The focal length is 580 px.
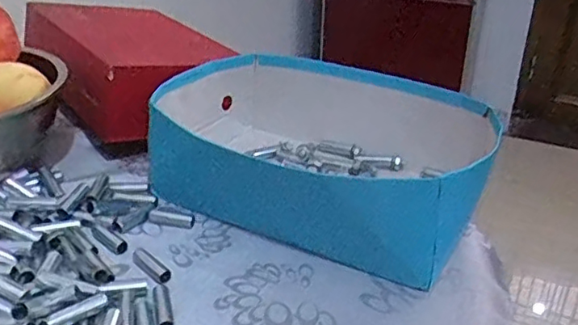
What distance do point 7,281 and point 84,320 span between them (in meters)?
0.056

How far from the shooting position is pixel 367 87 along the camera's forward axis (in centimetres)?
63.3

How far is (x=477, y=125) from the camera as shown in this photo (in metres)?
0.567

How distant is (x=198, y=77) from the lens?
0.603 metres

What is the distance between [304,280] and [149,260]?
123 mm

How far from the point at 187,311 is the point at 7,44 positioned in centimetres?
35.7

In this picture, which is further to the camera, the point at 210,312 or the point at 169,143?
the point at 169,143

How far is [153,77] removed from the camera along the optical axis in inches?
22.81

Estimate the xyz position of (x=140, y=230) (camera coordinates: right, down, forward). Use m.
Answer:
(-0.129, 0.058, 0.514)

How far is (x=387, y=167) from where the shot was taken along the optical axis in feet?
2.019

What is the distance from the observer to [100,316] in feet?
1.318

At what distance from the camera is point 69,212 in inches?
20.36

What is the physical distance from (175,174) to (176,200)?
32 mm

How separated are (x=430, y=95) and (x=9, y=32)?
1.418 ft

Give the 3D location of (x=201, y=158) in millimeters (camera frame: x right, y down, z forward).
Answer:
(-73, -4, 491)

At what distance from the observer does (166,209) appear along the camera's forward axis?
54.8 centimetres

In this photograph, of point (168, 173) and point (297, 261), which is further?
point (168, 173)

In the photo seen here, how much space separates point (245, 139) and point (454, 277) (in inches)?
12.70

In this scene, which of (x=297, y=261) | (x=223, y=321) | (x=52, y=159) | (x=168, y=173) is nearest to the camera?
(x=223, y=321)

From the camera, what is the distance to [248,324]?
0.417 m

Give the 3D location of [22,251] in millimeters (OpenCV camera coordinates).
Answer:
(-196, 65, 442)

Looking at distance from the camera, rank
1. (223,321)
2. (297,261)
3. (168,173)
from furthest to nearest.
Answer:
(168,173) → (297,261) → (223,321)
